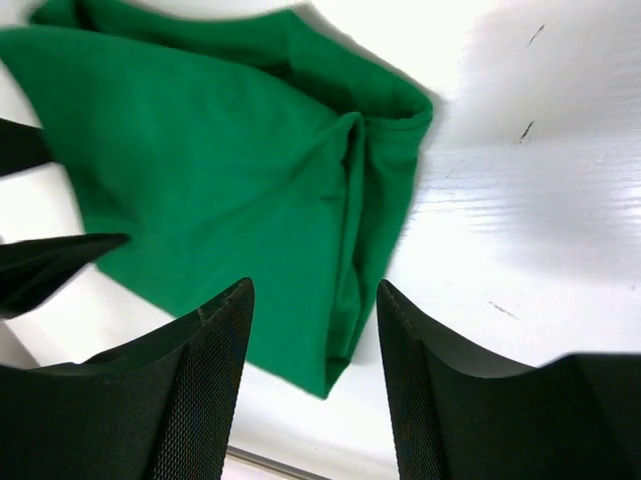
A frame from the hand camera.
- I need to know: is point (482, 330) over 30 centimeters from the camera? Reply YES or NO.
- NO
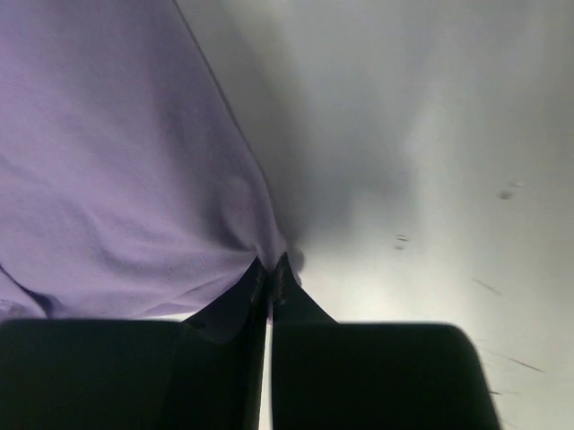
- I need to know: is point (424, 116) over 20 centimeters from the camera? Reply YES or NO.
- NO
